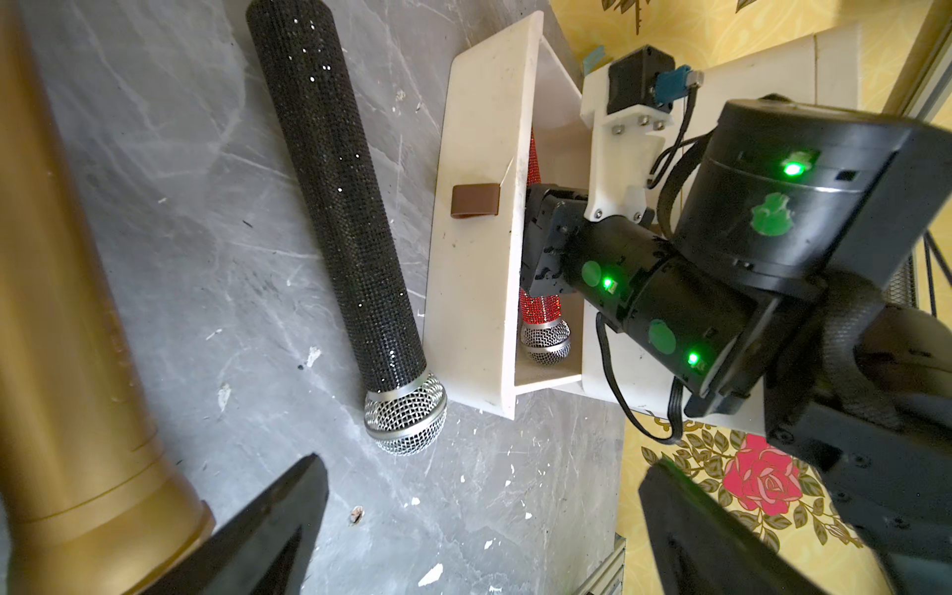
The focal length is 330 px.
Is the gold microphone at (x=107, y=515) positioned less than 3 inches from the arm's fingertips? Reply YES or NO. NO
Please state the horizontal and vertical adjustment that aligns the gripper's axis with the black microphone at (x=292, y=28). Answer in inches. left by 3.4 / up by 4.7
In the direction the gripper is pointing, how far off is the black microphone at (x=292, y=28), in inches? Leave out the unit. 5.0
